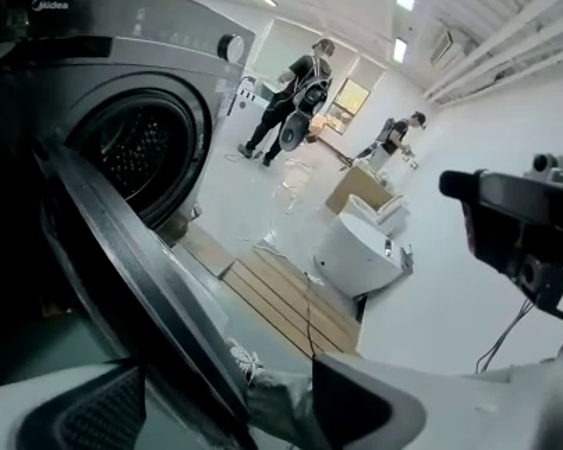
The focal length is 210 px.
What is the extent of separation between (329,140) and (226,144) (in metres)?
3.65

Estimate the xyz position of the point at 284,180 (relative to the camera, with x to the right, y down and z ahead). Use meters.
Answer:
(0.053, -0.578, 2.773)

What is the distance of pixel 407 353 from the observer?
0.94m

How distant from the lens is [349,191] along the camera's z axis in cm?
266.7

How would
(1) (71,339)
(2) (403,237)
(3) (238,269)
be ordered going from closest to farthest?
(1) (71,339)
(3) (238,269)
(2) (403,237)

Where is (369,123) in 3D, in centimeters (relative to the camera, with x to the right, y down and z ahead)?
(223.3, -250.9, 508.8)

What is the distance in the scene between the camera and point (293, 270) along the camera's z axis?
4.973 feet

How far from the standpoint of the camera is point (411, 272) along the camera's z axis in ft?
4.96

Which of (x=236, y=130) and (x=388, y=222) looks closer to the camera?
(x=388, y=222)

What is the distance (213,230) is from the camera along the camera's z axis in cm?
146.0

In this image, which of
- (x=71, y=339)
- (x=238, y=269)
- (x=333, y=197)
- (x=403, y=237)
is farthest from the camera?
(x=333, y=197)

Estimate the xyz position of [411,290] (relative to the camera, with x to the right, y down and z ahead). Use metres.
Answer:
(0.904, 0.413, 1.346)

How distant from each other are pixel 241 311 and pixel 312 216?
1.70m

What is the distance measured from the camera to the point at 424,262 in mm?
1459

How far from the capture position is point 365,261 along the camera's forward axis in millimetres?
1573

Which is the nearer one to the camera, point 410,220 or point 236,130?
point 410,220

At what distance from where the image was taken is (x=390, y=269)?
1.53 m

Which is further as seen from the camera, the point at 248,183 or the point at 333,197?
the point at 333,197

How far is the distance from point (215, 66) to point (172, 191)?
15.47 inches

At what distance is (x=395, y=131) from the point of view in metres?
3.67

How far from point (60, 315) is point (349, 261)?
174.8 cm

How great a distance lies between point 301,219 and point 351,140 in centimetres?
405.4

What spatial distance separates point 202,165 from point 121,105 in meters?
0.37
